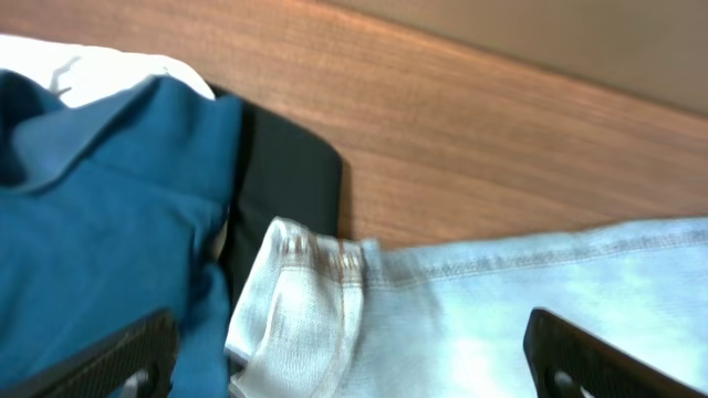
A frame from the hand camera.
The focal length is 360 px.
**Please report the distance between the lens and pixel (x=66, y=233). Answer in millimeters. Format: JSON**
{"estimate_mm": 195}

**Which one's nearer, pixel (x=589, y=212) or pixel (x=316, y=255)? Format: JSON**
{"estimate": "pixel (x=316, y=255)"}

**Tell me the distance from the camera to pixel (x=91, y=184). Answer in millimeters. Format: JSON**
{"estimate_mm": 201}

**Let me check the distance from pixel (x=578, y=163) to pixel (x=66, y=233). Answer in millimeters. Format: JSON**
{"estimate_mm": 325}

**Give me the direct distance from pixel (x=316, y=255) to pixel (x=272, y=122). Answer in millimeters. Format: JSON**
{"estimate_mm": 95}

**How long would a straight line from pixel (x=589, y=212) to pixel (x=415, y=145) be, in millimeters? Format: JSON**
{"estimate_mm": 129}

